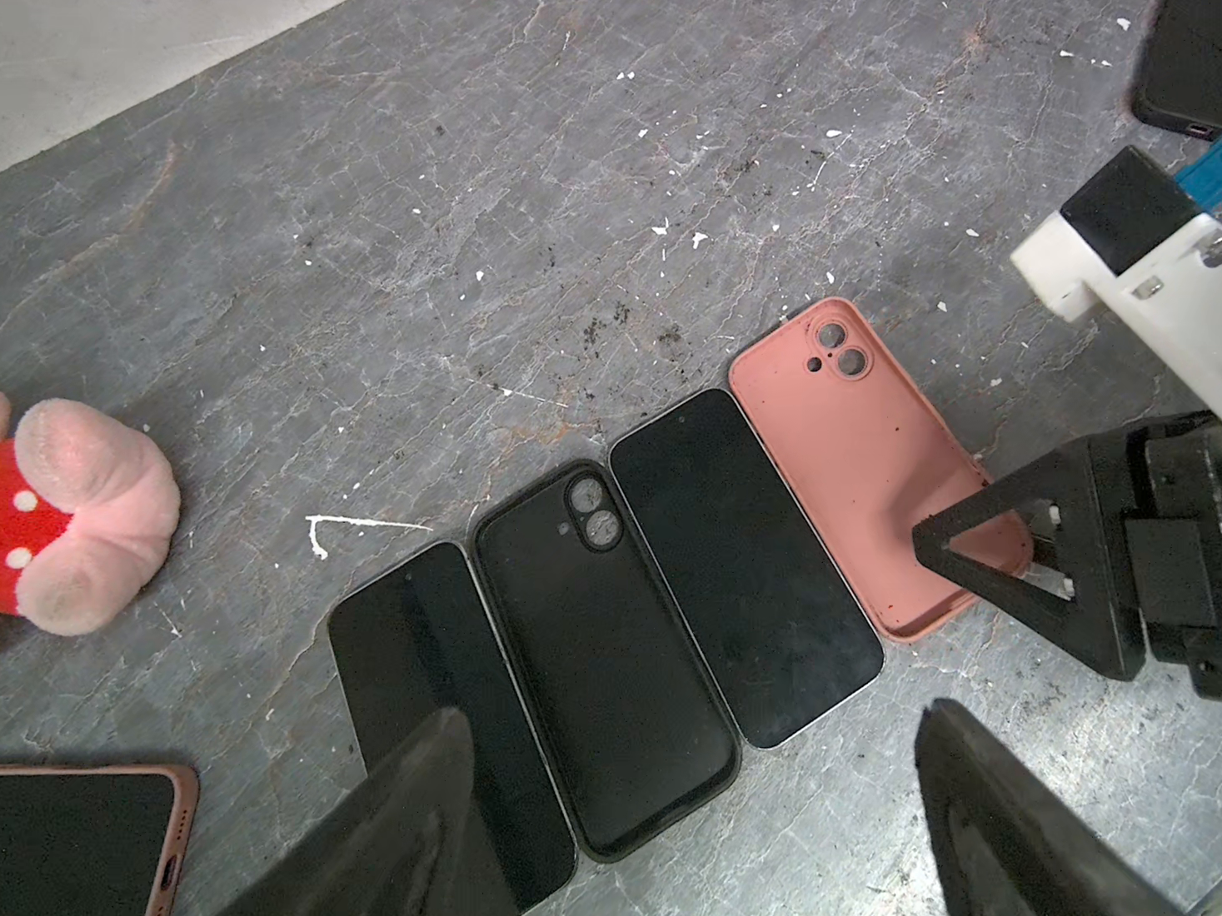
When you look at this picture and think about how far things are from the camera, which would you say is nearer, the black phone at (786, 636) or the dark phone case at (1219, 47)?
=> The black phone.
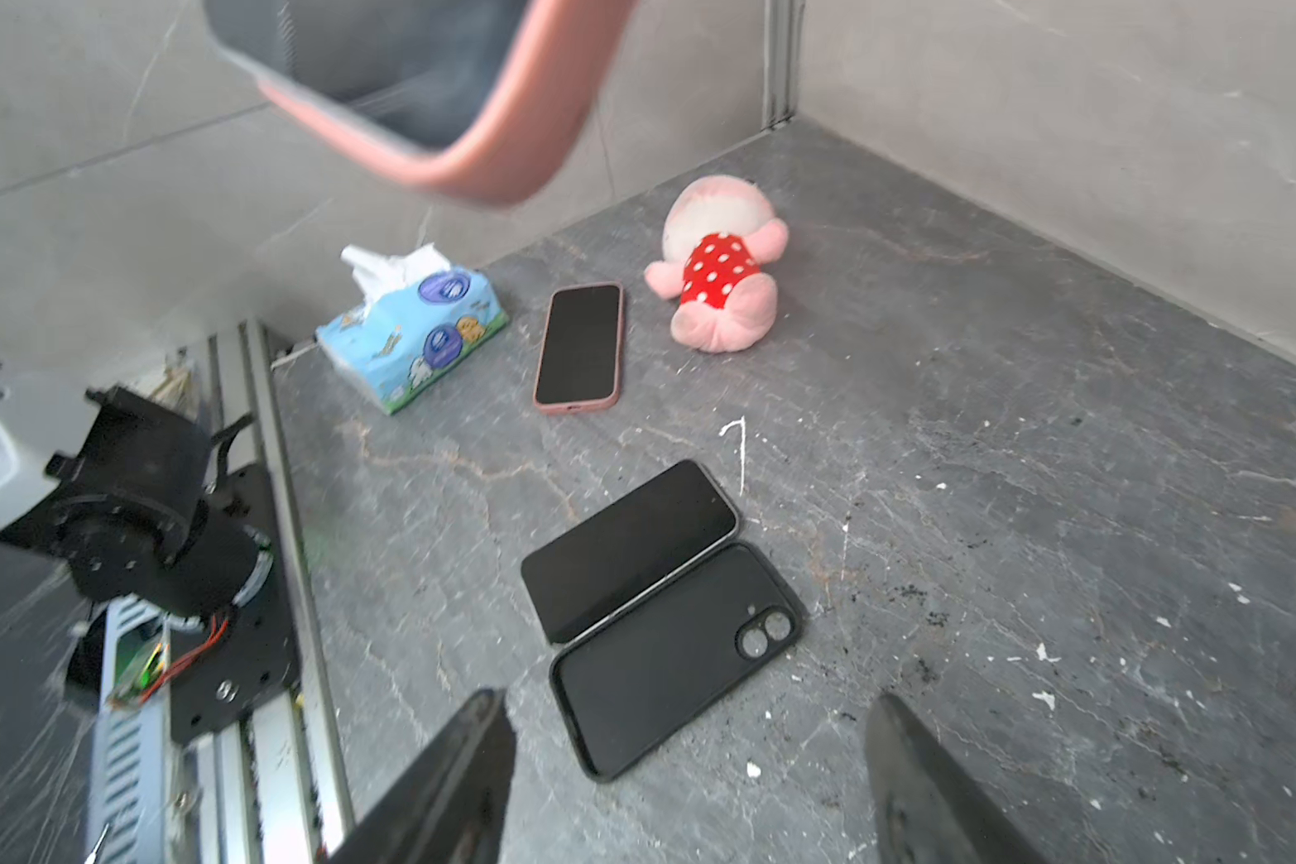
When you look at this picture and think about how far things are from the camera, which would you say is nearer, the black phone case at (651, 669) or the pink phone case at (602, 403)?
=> The black phone case.
